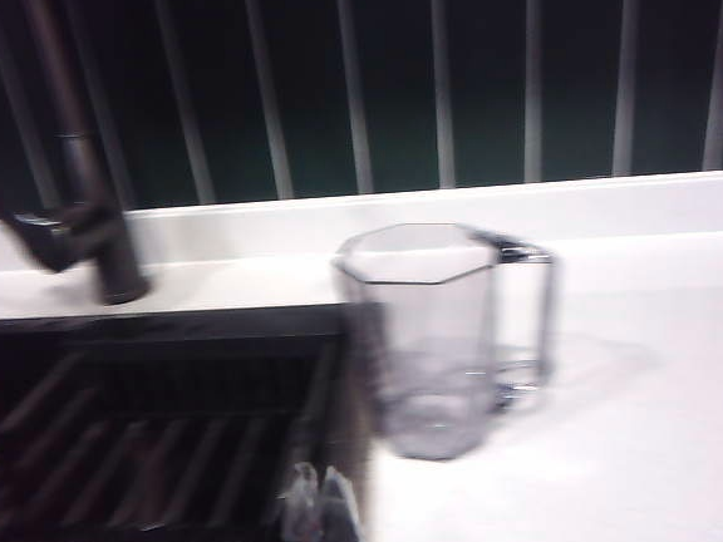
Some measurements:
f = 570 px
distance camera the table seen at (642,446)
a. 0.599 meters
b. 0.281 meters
b. 0.281 meters
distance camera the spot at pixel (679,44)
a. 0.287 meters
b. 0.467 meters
b. 0.467 meters
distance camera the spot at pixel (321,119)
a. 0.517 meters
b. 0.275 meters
a. 0.517 meters
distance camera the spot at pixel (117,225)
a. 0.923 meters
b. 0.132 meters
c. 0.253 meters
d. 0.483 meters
d. 0.483 meters
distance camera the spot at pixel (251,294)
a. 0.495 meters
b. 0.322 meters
a. 0.495 meters
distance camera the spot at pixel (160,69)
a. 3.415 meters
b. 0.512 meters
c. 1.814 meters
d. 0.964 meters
b. 0.512 meters
